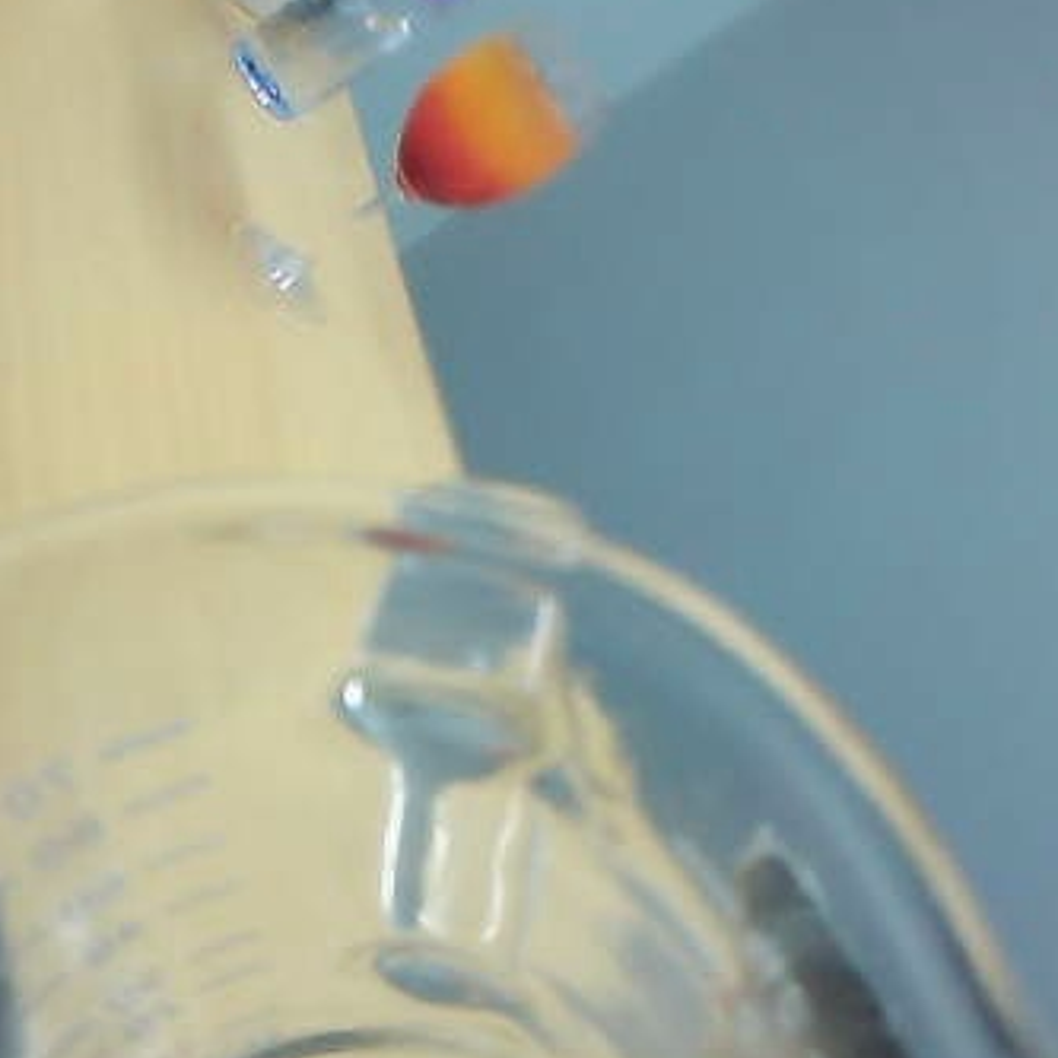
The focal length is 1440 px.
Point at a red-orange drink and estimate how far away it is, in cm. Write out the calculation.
Location: (490, 131)
Edges: (402, 183), (548, 86)
Span in the image = √((548 - 402)² + (183 - 86)²) = 175 px
Physical span ≈ 9.0 cm
Distance from the camera = focal length · physical span / span in the image = 1440 · 9.0 / 175 = 74.1 cm
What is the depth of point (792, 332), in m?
2.102
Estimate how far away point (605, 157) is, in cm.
255.1
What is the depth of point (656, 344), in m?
2.250
